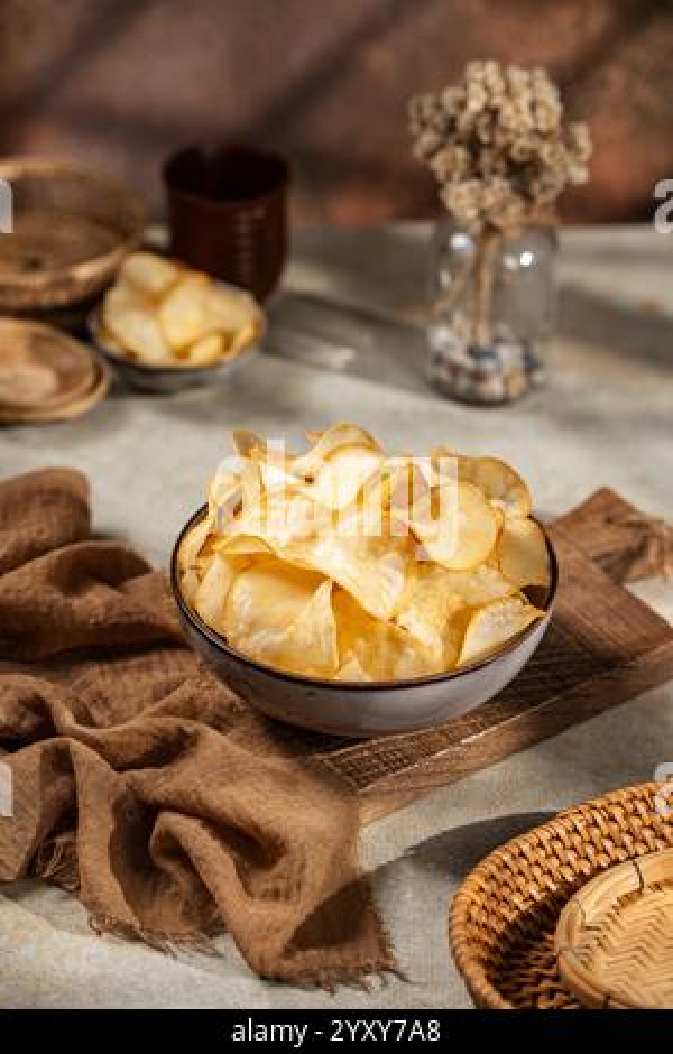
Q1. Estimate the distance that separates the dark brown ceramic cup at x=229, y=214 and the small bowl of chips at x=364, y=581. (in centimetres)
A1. 50 centimeters

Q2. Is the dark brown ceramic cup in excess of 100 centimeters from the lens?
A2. yes

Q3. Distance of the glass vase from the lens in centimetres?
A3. 165 centimeters

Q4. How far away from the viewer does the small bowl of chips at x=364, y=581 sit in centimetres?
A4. 126 centimeters

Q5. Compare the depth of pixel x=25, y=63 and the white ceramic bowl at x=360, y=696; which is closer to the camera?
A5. the white ceramic bowl at x=360, y=696

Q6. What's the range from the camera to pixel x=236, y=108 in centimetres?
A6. 184 centimeters

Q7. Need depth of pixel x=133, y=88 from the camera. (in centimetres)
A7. 182 centimeters

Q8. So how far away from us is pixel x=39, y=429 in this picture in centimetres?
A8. 163 centimeters

